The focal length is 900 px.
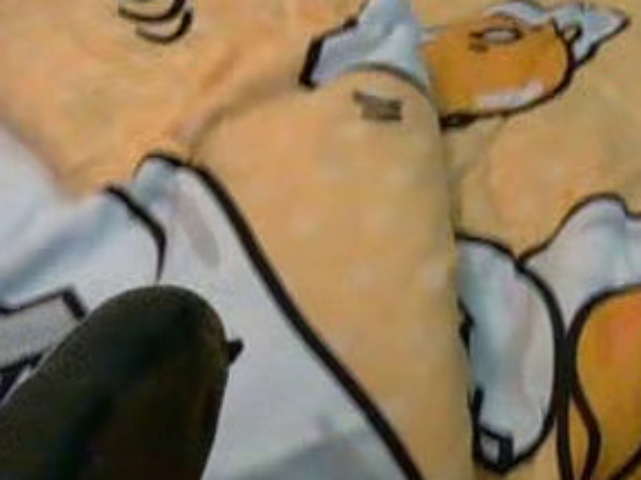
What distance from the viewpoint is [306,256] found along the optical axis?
1.128 feet

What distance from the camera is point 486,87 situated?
506 mm

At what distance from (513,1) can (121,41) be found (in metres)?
0.259

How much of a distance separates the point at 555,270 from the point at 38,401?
0.342 meters

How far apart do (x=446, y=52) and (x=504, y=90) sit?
54mm

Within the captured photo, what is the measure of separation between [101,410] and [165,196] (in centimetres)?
33.3

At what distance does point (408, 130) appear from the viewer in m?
0.389

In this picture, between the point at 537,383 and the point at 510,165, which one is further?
the point at 510,165

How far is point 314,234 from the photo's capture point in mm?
349

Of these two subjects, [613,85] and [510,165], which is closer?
[510,165]

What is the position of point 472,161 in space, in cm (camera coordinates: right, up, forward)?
(7.7, 3.9, 45.1)

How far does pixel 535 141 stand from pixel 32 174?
256 millimetres

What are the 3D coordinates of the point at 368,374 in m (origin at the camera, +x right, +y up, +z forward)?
(0.017, -0.048, 0.320)

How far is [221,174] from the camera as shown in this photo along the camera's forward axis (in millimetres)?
388

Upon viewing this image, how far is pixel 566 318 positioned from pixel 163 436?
0.311 meters

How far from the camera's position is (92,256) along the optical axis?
39.1 centimetres

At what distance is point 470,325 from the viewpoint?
14.85 inches

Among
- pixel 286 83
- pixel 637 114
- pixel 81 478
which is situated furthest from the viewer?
pixel 637 114

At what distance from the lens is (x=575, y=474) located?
0.341 metres

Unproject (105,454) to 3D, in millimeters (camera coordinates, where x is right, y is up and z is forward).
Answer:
(-16, -17, 71)

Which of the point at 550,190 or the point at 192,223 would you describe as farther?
the point at 550,190

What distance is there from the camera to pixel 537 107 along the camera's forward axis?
0.492m

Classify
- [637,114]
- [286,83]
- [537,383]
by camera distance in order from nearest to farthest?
[537,383] < [286,83] < [637,114]
